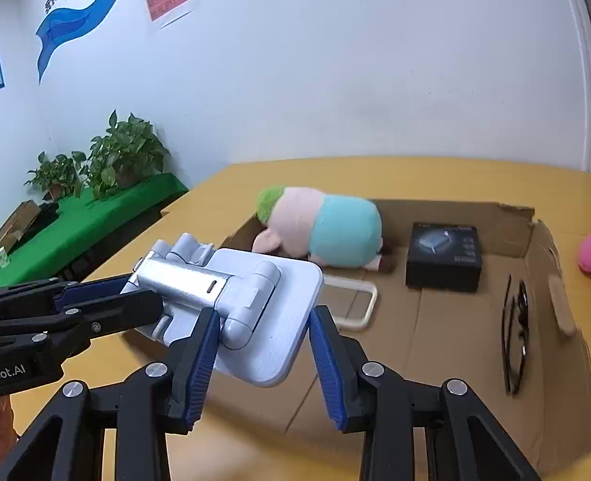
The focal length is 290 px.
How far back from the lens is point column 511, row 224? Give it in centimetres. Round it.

33 centimetres.

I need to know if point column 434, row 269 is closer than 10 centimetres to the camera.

No.

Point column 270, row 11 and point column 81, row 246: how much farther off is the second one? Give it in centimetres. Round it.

25 centimetres.

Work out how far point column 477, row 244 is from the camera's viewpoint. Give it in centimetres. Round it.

32 centimetres.

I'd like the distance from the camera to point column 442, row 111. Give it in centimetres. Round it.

68 centimetres.

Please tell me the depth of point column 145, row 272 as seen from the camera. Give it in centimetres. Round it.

15 centimetres.

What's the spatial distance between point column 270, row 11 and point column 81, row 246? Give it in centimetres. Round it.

107 centimetres.

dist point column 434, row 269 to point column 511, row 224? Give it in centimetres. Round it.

15 centimetres.

